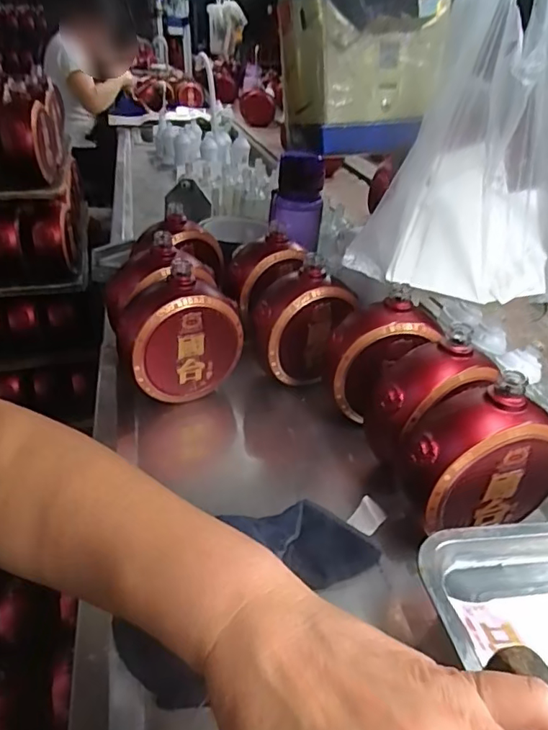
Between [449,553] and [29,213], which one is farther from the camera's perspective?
[29,213]

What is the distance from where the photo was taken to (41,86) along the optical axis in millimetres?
1108

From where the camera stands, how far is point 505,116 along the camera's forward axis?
0.465 meters

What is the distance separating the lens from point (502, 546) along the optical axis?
1.240ft

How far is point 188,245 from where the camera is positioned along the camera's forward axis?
0.743 meters

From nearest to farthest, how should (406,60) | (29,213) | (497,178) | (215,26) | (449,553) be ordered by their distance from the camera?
(449,553) → (497,178) → (406,60) → (29,213) → (215,26)

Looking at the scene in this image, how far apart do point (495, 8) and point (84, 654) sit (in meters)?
0.609

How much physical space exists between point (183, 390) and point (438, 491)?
311mm

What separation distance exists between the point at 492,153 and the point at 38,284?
0.865 meters

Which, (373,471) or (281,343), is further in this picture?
(281,343)

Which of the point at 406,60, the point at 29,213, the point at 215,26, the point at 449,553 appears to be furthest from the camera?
the point at 215,26

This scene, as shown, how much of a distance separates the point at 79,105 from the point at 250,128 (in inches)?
29.00

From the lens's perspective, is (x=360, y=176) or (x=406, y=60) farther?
(x=360, y=176)

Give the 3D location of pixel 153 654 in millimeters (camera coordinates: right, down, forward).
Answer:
(-83, 197, 346)

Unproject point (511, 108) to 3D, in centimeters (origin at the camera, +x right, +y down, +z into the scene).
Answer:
(19.8, -21.2, 45.7)

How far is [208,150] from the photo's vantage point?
5.178ft

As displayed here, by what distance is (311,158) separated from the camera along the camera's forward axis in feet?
2.421

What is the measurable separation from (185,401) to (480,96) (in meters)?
0.420

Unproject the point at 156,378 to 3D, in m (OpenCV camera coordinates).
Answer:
(-0.129, 0.017, 0.571)

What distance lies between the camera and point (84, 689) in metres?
0.385

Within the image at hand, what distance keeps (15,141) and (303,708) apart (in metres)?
1.021

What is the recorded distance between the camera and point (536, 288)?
52.4 cm

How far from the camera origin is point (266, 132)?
2223 millimetres
